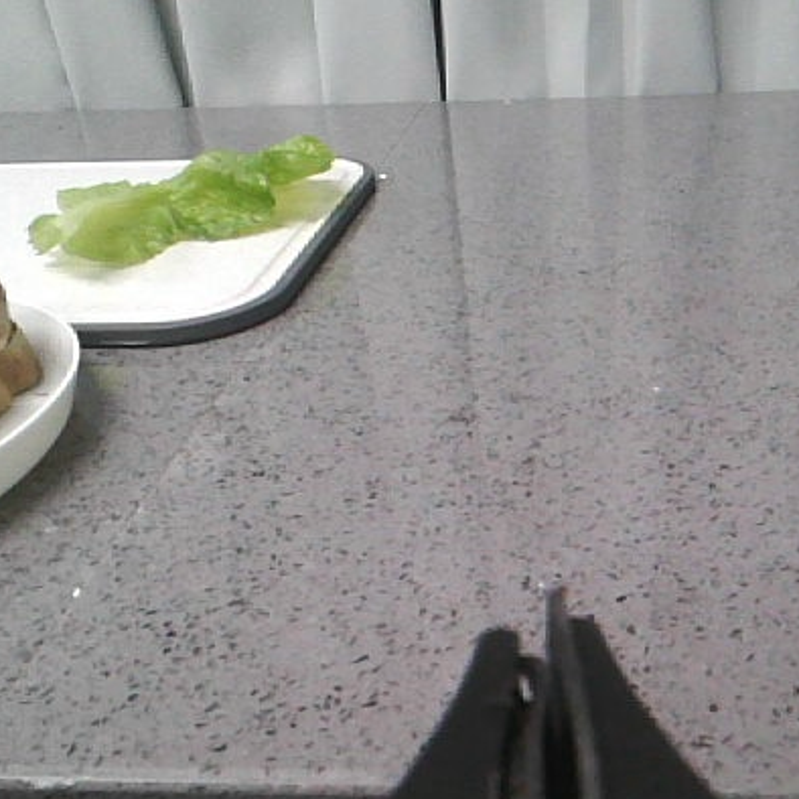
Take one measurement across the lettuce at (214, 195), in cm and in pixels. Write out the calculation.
Real size ≈ 14.1 cm
Edge pixels: (33, 244), (331, 165)
Size in the image = √((331 - 33)² + (244 - 165)²) = 308 px
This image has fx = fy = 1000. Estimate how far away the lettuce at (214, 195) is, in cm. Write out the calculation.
Depth = focal length · real size / size in the image = 1000 · 14.1 / 308 = 45.8 cm
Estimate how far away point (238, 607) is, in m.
0.241
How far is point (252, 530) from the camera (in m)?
0.268
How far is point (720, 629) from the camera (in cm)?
22.6
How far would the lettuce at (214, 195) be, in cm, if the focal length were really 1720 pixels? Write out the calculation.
Depth = focal length · real size / size in the image = 1720 · 14.1 / 308 = 78.7 cm
